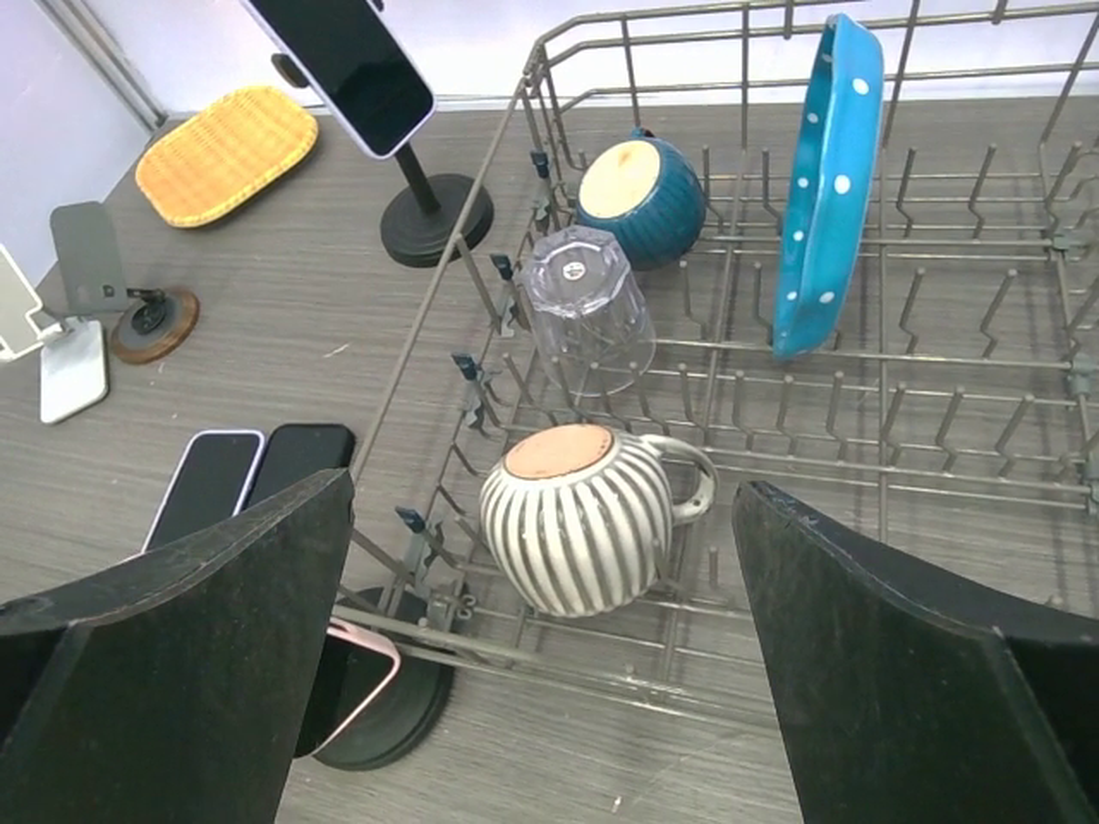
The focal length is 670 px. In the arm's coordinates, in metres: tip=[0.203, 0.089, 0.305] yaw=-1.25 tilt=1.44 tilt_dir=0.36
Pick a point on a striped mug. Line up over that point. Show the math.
Striped mug: at (581, 514)
Going straight down, the gripper lands at: (664, 701)
Error right in the image ≈ -0.021 m
Error up in the image ≈ 0.062 m
Image right, in the arm's axes = (cos(yaw), sin(yaw)) = (cos(-1.25), sin(-1.25)) = (0.315, -0.949)
Image up, in the arm's axes = (-sin(yaw), cos(yaw)) = (0.949, 0.315)
Move = error right × image right + error up × image up = -0.021 × (0.315, -0.949) + 0.062 × (0.949, 0.315) = (0.052, 0.039) m
Target = tip + move = (0.203, 0.089) + (0.052, 0.039) = (0.255, 0.128) m
Distance to move = √(0.052² + 0.039²) = 0.065 m
Lined up before the move (within 0.02 m)? 0.065 ≥ 0.02, so no
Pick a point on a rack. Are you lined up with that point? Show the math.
Rack: at (902, 387)
Going straight down, the gripper lands at: (664, 701)
Error right in the image ≈ 0.146 m
Error up in the image ≈ 0.138 m
Image right, in the arm's axes = (cos(yaw), sin(yaw)) = (cos(-1.25), sin(-1.25)) = (0.315, -0.949)
Image up, in the arm's axes = (-sin(yaw), cos(yaw)) = (0.949, 0.315)
Move = error right × image right + error up × image up = 0.146 × (0.315, -0.949) + 0.138 × (0.949, 0.315) = (0.177, -0.095) m
Target = tip + move = (0.203, 0.089) + (0.177, -0.095) = (0.380, -0.006) m
Distance to move = √(0.177² + (-0.095)²) = 0.201 m
Lined up (within 0.02 m)? 0.201 ≥ 0.02, so no
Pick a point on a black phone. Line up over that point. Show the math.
Black phone: at (303, 450)
Going straight down, the gripper lands at: (664, 701)
Error right in the image ≈ -0.269 m
Error up in the image ≈ 0.189 m
Image right, in the arm's axes = (cos(yaw), sin(yaw)) = (cos(-1.25), sin(-1.25)) = (0.315, -0.949)
Image up, in the arm's axes = (-sin(yaw), cos(yaw)) = (0.949, 0.315)
Move = error right × image right + error up × image up = -0.269 × (0.315, -0.949) + 0.189 × (0.949, 0.315) = (0.095, 0.315) m
Target = tip + move = (0.203, 0.089) + (0.095, 0.315) = (0.298, 0.404) m
Distance to move = √(0.095² + 0.315²) = 0.329 m
Lined up before the move (within 0.02 m)? 0.329 ≥ 0.02, so no
